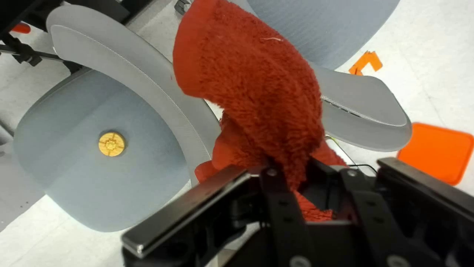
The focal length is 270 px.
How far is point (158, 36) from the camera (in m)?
1.11
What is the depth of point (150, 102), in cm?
53.4
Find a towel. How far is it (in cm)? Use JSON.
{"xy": [241, 67], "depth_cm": 15.2}
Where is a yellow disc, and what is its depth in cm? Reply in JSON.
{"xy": [111, 141], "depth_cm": 79.1}
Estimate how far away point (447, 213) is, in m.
0.10
